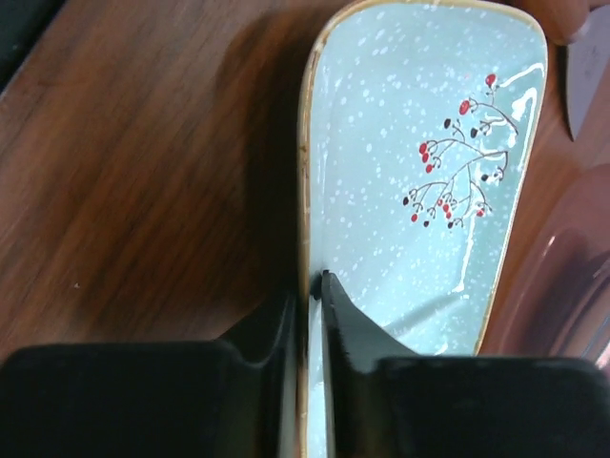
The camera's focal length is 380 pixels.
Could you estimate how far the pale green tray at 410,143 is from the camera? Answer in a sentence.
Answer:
It's 15.5 centimeters away.
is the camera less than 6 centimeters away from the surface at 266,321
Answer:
No.
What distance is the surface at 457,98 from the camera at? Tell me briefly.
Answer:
Approximately 15.9 centimeters.
